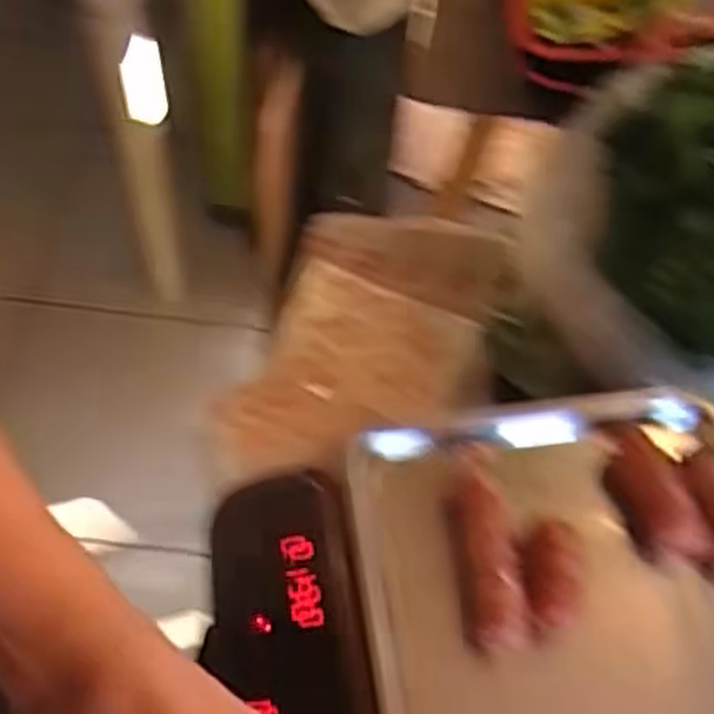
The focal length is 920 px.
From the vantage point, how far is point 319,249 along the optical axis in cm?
80.9

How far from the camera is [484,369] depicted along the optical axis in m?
0.755

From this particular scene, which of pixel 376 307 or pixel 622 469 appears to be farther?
pixel 376 307

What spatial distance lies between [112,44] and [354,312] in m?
0.494

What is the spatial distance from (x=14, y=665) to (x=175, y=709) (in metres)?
0.067

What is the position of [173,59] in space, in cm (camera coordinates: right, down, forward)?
(-27.8, -45.1, 136.2)

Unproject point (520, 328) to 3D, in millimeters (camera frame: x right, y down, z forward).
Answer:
(134, -25, 761)

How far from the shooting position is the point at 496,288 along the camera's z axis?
79.2 cm

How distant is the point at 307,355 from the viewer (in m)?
0.779

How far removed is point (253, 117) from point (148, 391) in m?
0.491

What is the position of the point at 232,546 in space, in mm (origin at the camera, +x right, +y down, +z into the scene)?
(-77, 114, 573)

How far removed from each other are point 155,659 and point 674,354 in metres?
0.400

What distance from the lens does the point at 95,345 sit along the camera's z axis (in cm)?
154.1

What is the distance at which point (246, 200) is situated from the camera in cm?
150.8

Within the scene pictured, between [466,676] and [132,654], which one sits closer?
[132,654]

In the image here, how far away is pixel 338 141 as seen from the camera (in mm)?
1301

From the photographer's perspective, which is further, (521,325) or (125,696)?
(521,325)

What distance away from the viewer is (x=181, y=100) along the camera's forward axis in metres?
1.409

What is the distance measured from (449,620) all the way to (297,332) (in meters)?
0.324

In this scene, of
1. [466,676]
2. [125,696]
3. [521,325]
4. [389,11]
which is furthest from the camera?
[389,11]

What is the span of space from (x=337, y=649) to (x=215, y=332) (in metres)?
1.017

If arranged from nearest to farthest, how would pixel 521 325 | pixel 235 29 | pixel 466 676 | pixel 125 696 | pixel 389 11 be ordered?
pixel 125 696 → pixel 466 676 → pixel 521 325 → pixel 389 11 → pixel 235 29

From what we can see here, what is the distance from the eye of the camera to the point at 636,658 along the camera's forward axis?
1.724 feet
